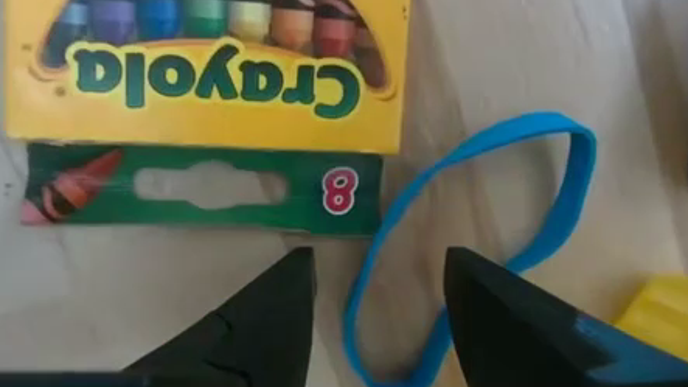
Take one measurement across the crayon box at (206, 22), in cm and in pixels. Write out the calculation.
Physical size: about 6.9 cm
Endpoints: (6, 20), (407, 25)
Size in the image = sqrt((407 - 6)^2 + (25 - 20)^2) = 401 px
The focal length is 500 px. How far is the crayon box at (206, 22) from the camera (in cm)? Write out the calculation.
Distance from the camera = focal length * physical size / size in the image = 500 * 6.9 / 401 = 8.6 cm
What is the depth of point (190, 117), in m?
0.090
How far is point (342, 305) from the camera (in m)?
0.112
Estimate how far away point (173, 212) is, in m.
0.098
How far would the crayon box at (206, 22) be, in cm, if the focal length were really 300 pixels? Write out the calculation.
Distance from the camera = focal length * physical size / size in the image = 300 * 6.9 / 401 = 5.2 cm
